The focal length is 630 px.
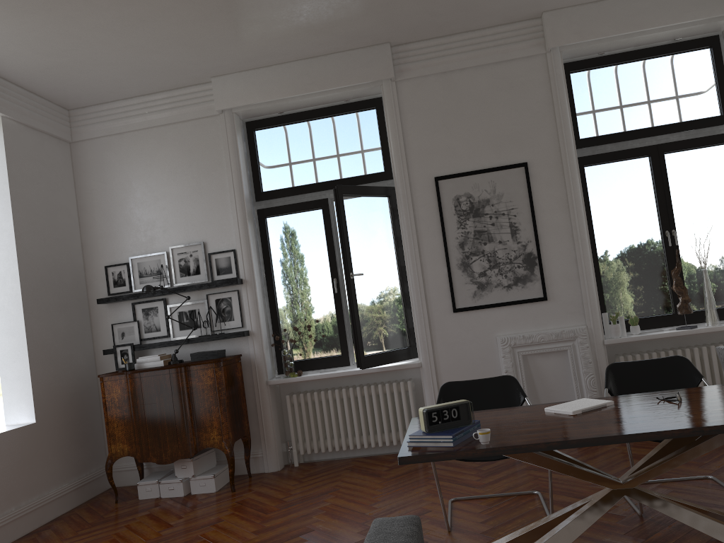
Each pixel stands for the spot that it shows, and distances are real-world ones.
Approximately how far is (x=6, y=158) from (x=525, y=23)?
16.2 ft

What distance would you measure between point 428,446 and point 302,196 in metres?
3.93

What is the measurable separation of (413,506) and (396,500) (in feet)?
0.77

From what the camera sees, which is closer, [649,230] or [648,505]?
[648,505]

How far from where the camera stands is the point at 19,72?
18.4 feet

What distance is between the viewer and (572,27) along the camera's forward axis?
18.9 ft

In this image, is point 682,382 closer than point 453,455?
No

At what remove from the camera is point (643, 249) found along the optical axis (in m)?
6.05

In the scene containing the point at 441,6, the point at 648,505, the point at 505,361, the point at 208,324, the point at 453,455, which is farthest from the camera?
the point at 208,324

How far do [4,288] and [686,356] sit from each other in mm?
6258

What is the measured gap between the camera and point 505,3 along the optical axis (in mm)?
5540

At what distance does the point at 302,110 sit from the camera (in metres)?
6.57

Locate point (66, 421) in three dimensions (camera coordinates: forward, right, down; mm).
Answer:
(5977, -2815, 1302)

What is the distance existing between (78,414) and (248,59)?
151 inches

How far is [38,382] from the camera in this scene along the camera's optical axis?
5.66m

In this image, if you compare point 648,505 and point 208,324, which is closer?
point 648,505

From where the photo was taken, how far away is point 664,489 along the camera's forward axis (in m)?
4.25

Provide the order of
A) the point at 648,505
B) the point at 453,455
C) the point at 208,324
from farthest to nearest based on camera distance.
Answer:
1. the point at 208,324
2. the point at 648,505
3. the point at 453,455

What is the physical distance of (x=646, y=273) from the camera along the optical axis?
6.04 meters

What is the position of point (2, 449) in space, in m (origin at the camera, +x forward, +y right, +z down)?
(5.12, -2.94, 1.34)

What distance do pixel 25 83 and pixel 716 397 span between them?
6161 mm

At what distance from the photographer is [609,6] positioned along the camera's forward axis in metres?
5.73

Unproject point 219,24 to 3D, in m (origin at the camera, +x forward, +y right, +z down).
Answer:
(5.22, -1.19, -2.17)
